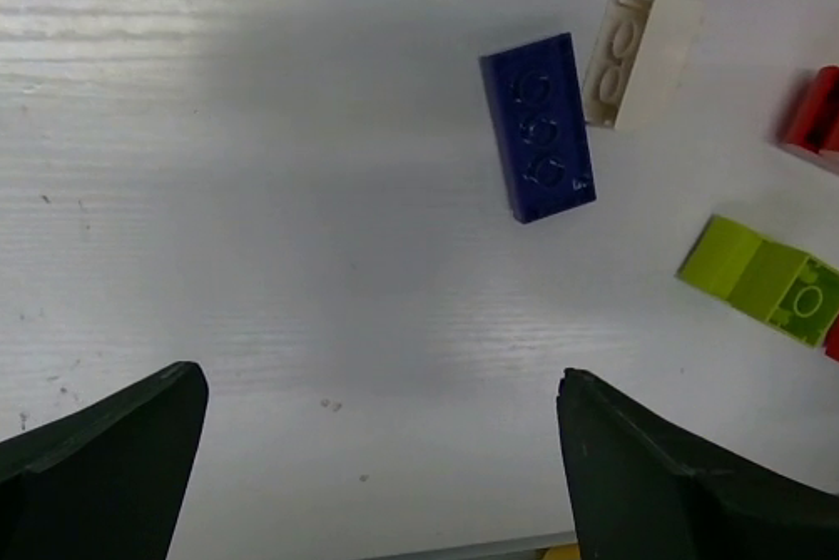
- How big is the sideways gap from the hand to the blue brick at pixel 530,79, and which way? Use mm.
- right by 52 millimetres
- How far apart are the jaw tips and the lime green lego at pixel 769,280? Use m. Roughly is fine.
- 0.20 metres
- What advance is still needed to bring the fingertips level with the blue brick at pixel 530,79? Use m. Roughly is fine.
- 0.13 metres
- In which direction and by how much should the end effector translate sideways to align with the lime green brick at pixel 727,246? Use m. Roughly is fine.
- right by 0.14 metres
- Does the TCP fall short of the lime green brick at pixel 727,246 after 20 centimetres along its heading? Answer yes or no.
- no
